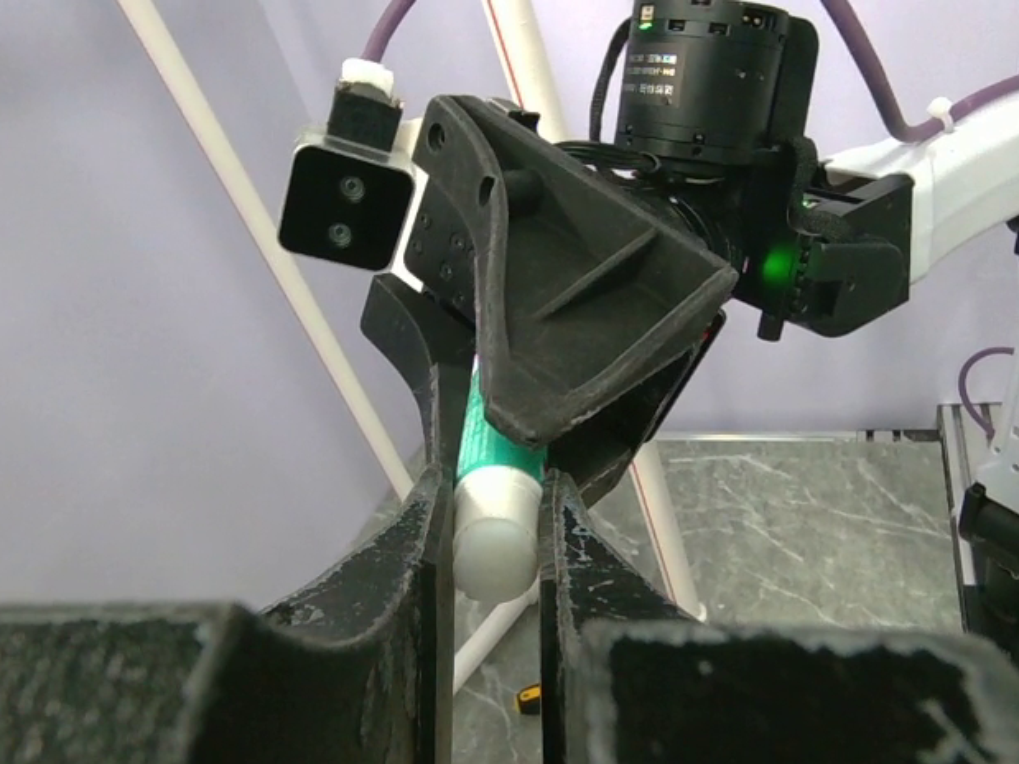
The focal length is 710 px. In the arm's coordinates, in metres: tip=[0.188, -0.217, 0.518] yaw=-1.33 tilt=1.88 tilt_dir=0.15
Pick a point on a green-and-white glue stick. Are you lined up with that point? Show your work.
Green-and-white glue stick: pixel (496, 468)
Going straight down, the gripper lands at: (507, 483)
Gap right in the image: about 0.002 m
Gap up in the image: about -0.009 m (measured in the arm's xy plane; from this camera angle, the point appears above the landing spot)
Image right, in the arm's axes = (cos(yaw), sin(yaw)) = (cos(-1.33), sin(-1.33)) = (0.238, -0.971)
Image up, in the arm's axes = (-sin(yaw), cos(yaw)) = (0.971, 0.238)
Move = gap right * image right + gap up * image up = 0.002 * (0.238, -0.971) + (-0.009) * (0.971, 0.238) = (-0.008, -0.004) m
New position = tip + move = (0.188, -0.217) + (-0.008, -0.004) = (0.180, -0.221) m
Length of the move = sqrt((-0.008)^2 + (-0.004)^2) = 0.009 m
Lined up (within 0.02 m)? 0.009 < 0.02, so yes
